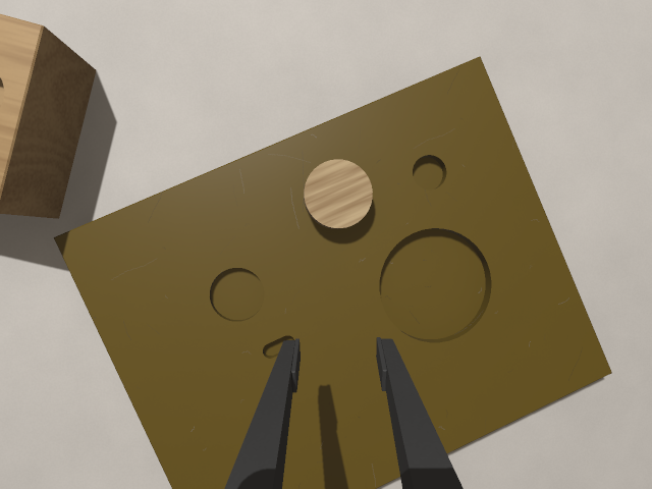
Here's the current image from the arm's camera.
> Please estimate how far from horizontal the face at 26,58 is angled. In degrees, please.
1 degree
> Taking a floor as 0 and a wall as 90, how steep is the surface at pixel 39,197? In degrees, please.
90 degrees
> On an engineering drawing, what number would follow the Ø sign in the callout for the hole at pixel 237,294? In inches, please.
1 in
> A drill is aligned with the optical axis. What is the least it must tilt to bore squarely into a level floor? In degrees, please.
4 degrees
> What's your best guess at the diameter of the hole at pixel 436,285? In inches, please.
2 in
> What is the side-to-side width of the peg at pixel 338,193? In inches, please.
1 in
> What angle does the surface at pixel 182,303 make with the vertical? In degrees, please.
90 degrees
